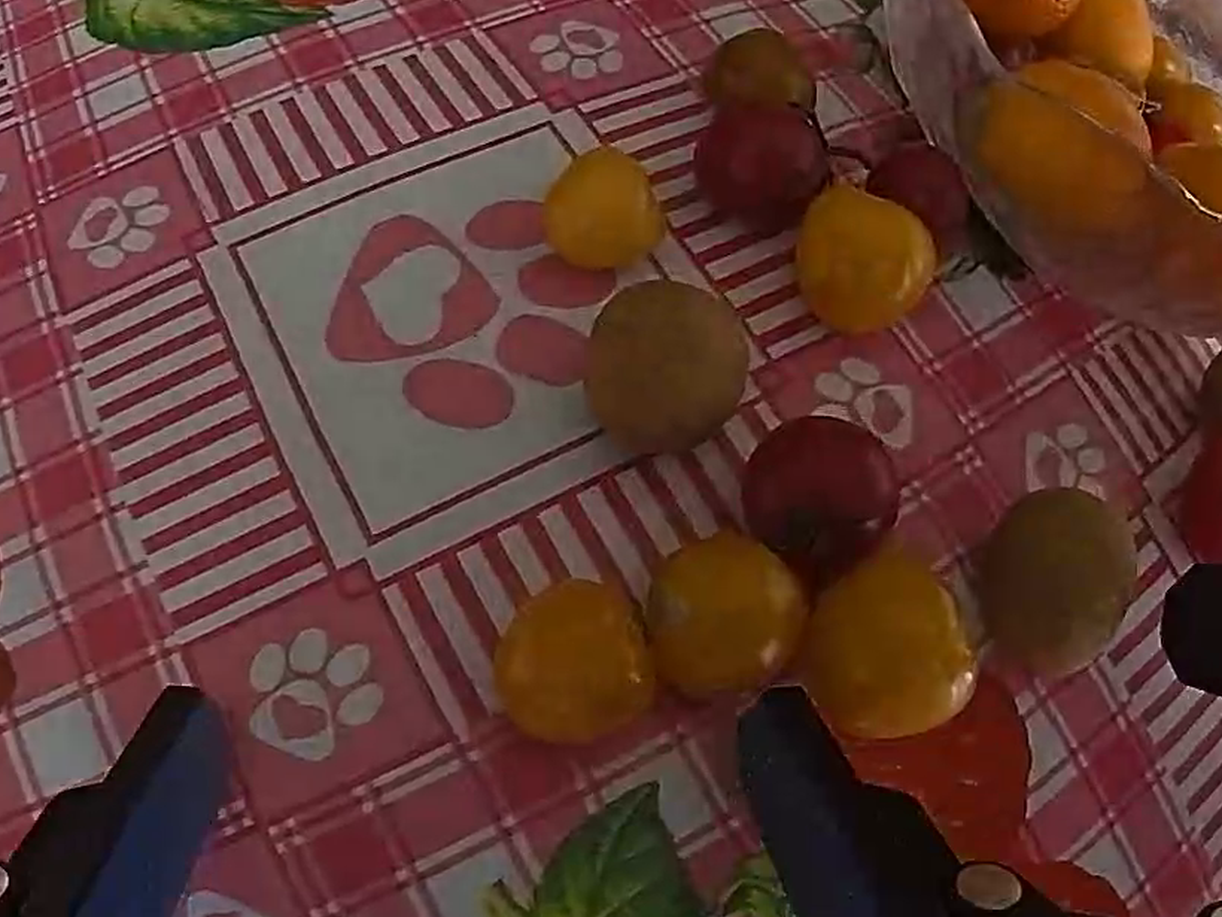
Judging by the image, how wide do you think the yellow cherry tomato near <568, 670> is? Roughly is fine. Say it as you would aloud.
Two centimetres.
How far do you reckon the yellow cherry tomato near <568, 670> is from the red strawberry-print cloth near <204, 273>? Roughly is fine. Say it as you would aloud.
Nine centimetres.
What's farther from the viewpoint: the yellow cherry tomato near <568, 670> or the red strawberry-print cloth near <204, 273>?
The red strawberry-print cloth.
